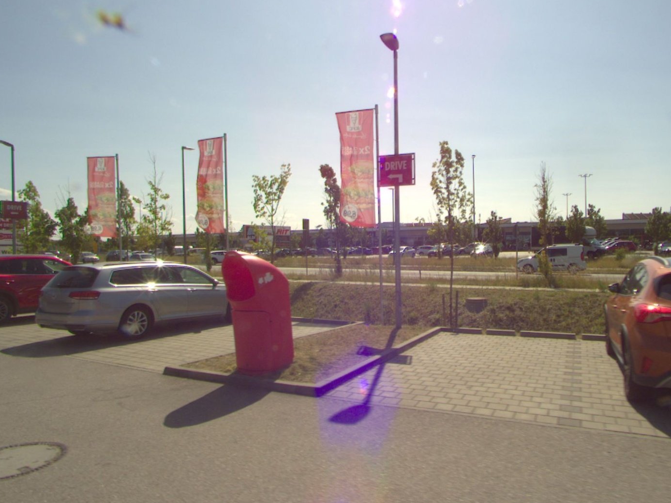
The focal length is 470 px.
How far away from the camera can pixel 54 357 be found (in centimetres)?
778

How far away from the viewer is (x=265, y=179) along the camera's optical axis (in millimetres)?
17853

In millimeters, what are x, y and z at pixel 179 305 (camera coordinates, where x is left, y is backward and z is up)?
(3240, -10196, -1098)

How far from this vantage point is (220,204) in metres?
20.8

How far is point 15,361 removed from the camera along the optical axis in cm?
753

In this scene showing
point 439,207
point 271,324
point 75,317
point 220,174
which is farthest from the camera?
point 220,174

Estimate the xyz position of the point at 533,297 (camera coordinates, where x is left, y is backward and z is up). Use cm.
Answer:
(-684, -1592, -151)

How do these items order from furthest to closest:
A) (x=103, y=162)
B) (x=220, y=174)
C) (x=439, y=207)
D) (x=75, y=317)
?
(x=103, y=162) → (x=220, y=174) → (x=439, y=207) → (x=75, y=317)

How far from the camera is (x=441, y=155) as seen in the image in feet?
45.0

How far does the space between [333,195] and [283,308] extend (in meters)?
21.2

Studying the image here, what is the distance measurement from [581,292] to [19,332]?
16369 millimetres

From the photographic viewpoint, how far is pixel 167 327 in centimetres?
1107

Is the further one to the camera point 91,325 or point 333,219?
point 333,219

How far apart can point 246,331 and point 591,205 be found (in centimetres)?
5996

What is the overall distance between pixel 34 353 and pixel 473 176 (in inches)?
1825

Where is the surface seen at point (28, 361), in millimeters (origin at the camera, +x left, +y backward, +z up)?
(4617, -7513, -1599)

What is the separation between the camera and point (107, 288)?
8.95 m

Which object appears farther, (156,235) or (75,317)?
(156,235)

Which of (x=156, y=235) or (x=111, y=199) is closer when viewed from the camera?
(x=156, y=235)

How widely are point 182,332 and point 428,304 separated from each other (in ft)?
31.0

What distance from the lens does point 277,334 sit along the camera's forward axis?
6037 millimetres

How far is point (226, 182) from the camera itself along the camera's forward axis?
20.6 m

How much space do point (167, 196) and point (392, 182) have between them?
15007 millimetres
